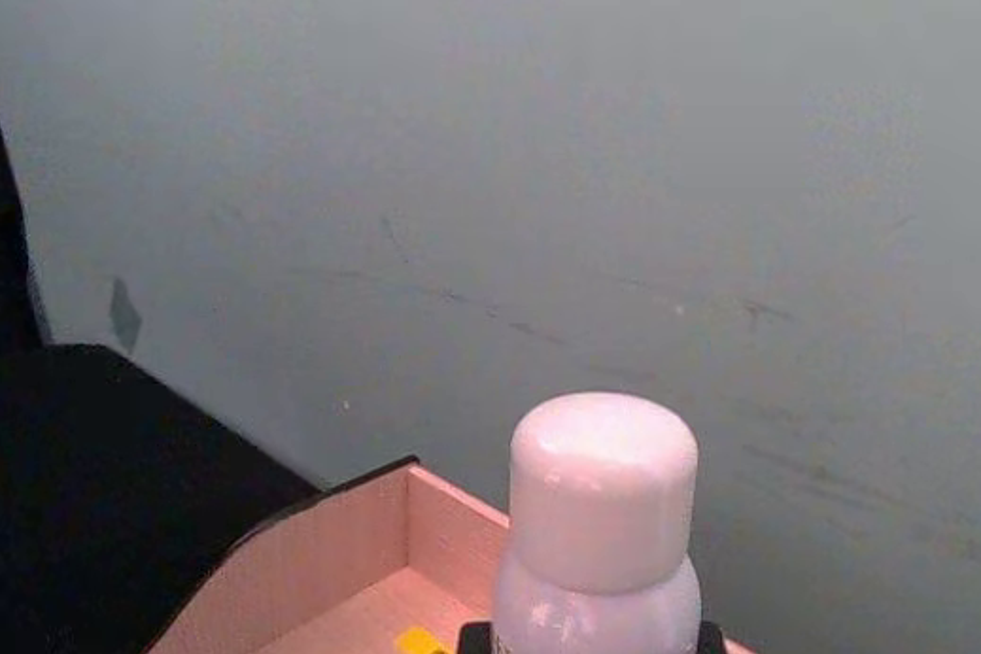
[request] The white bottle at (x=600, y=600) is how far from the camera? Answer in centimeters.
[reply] 12.8 centimeters
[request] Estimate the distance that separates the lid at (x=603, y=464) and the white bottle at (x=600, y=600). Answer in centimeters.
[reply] 2.5 centimeters
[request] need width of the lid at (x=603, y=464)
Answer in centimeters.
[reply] 3.1 centimeters
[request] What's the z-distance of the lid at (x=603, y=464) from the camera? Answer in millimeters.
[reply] 120 millimeters
